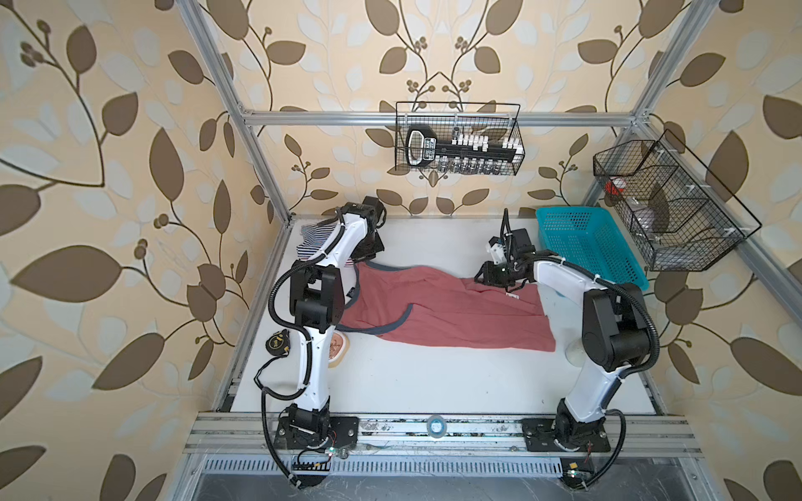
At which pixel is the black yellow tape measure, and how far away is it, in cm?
(279, 343), 87.5 cm
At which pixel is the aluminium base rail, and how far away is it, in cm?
(664, 458), 76.7 cm
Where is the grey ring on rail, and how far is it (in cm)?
(436, 426), 76.7 cm
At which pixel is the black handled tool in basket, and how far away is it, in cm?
(422, 145), 84.7 cm
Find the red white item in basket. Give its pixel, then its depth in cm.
(618, 186), 89.9 cm
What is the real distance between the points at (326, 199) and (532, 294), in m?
0.832
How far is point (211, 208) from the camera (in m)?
0.838
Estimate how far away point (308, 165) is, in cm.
108.6
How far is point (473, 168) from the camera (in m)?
0.895
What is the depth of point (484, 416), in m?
0.784
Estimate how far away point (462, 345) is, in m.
0.903
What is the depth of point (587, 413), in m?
0.620
